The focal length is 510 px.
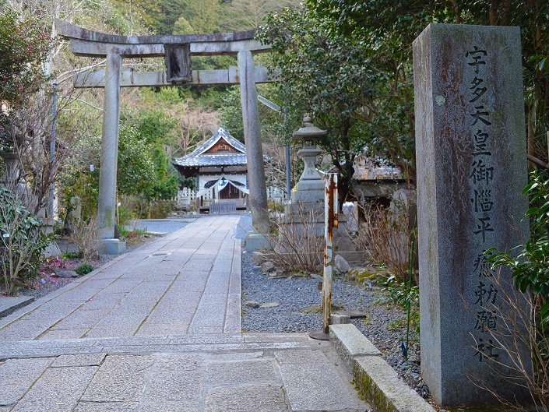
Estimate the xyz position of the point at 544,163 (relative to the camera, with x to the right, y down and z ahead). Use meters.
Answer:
(1.98, -0.31, 3.78)

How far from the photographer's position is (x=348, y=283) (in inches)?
282

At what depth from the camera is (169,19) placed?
32361 mm

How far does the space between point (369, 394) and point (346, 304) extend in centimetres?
267

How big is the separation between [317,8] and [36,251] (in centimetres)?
491

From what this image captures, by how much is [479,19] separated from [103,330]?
4.81 m

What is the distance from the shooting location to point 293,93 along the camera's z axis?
983cm

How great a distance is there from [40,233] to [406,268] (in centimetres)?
579

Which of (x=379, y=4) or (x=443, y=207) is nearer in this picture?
(x=443, y=207)

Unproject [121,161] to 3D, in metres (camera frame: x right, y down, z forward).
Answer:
(-4.72, -1.37, 15.57)

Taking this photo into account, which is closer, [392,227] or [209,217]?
[392,227]

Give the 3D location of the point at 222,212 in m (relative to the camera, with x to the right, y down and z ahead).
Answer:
(-3.48, 0.41, 33.76)

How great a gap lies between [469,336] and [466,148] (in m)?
0.99

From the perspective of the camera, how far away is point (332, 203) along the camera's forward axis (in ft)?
14.6

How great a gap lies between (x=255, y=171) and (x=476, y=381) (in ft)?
30.4

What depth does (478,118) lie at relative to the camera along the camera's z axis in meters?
2.76

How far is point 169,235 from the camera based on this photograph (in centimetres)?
1638

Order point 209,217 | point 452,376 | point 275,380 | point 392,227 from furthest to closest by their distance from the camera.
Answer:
point 209,217, point 392,227, point 275,380, point 452,376

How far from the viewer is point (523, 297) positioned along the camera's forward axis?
103 inches

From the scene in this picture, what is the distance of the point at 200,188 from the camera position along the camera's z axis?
3478cm

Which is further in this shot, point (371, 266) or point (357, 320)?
point (371, 266)

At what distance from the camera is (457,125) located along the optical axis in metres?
2.73

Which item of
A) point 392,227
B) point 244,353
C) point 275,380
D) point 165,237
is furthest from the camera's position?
point 165,237
